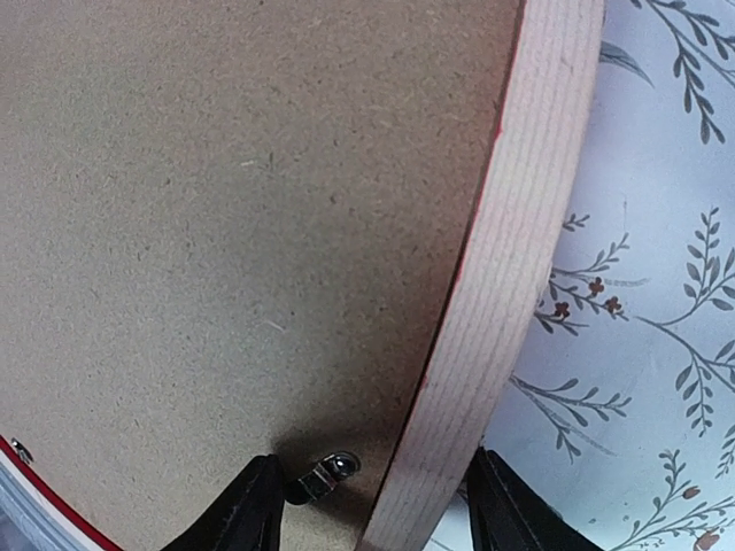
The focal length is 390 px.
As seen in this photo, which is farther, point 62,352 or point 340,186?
point 62,352

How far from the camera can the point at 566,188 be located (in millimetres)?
61

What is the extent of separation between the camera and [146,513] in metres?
0.118

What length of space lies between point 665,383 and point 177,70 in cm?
15.3

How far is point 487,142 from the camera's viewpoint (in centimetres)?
7.5

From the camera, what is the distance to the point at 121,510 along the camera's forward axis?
0.403ft

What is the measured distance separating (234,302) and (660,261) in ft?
0.344

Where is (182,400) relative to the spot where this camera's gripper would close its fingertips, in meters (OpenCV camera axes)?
(-0.056, -0.015, 0.009)

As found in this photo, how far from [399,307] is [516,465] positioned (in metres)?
0.056

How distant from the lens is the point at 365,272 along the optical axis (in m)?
0.085

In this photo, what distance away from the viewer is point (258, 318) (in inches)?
3.63

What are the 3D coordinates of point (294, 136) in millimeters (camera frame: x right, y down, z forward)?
(-17, -31, 83)

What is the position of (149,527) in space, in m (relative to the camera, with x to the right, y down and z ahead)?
(-0.090, 0.104, 0.120)

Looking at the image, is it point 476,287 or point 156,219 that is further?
point 156,219

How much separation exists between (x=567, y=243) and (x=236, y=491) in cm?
9.2

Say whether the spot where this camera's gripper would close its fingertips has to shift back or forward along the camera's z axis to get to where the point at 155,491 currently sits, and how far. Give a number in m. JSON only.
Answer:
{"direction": "forward", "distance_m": 0.020}

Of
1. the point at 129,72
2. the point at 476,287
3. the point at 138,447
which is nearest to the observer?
the point at 476,287

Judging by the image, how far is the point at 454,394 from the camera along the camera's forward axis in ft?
0.239

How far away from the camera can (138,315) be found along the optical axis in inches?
3.96

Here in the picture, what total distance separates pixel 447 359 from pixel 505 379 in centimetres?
1.2

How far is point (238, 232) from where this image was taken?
90mm

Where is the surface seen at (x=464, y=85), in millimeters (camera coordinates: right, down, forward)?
(20, -40, 74)

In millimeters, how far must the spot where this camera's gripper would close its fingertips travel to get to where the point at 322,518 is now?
25

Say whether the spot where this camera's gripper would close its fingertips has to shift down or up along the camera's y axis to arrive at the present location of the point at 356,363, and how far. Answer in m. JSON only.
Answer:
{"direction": "up", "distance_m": 0.032}

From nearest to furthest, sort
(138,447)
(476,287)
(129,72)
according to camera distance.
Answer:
(476,287)
(129,72)
(138,447)

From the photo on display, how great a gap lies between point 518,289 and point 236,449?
0.087 meters
